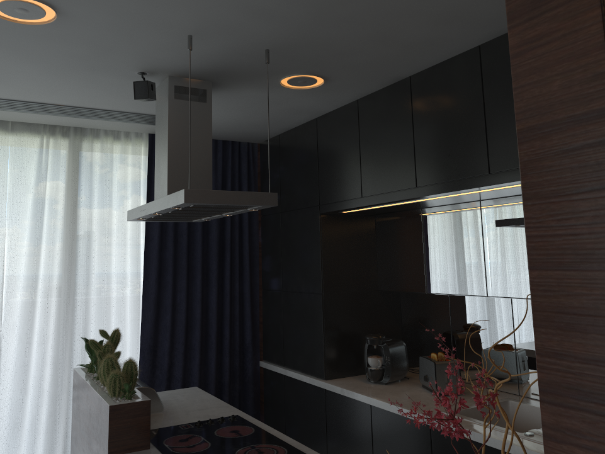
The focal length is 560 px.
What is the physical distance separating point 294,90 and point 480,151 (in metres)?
1.19

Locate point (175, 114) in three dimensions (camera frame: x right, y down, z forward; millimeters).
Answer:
(-681, -603, 2928)

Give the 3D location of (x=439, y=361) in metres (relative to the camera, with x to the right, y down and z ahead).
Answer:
(0.79, 0.77, 3.31)

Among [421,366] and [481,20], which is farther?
[421,366]

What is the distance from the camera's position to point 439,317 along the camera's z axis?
3804 millimetres

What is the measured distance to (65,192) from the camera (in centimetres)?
404

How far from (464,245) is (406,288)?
2.00ft

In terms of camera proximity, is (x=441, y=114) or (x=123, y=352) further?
(x=123, y=352)

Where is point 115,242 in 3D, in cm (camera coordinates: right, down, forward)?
(-141, 11, 421)

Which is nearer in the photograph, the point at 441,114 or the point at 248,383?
the point at 441,114

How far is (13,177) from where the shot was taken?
3.85m

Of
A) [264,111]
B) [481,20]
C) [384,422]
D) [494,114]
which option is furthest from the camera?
[264,111]

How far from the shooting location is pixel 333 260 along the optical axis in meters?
3.88

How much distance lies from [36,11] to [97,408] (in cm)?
176

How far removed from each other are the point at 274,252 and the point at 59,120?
1.86 meters

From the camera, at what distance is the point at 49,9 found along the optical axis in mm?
2105

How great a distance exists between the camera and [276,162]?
4426mm

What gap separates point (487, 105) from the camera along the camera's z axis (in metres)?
2.57

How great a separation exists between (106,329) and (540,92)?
13.0ft

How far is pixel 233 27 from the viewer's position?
7.65 feet

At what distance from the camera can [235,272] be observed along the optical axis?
4.57 m

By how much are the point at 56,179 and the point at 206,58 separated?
188cm

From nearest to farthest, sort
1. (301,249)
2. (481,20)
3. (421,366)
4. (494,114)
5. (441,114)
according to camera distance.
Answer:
1. (481,20)
2. (494,114)
3. (441,114)
4. (421,366)
5. (301,249)
